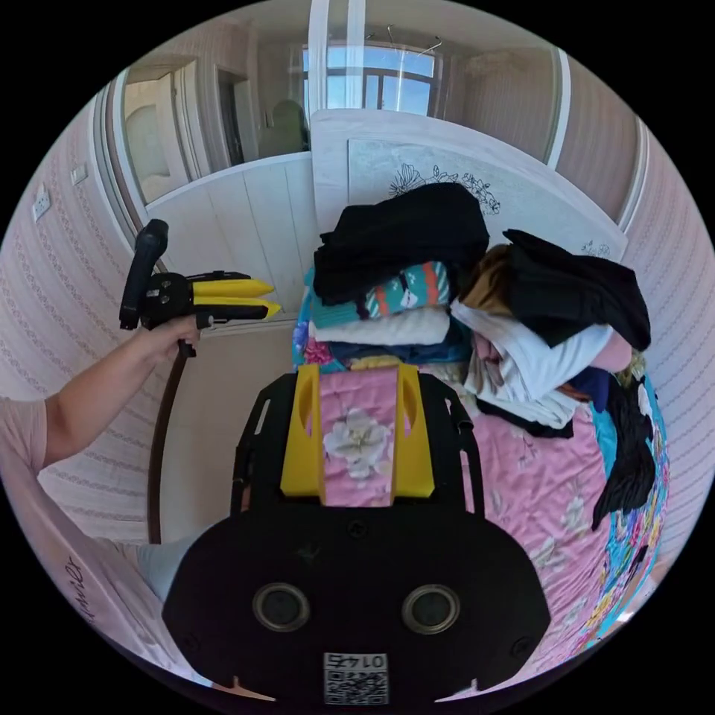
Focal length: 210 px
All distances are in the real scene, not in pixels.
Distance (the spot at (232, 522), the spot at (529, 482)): 21 inches
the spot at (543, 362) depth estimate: 11 inches
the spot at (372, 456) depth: 14 inches
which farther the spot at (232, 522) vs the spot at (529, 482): The spot at (529, 482)
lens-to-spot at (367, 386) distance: 17 inches
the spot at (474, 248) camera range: 13 inches
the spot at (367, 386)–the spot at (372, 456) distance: 6 inches
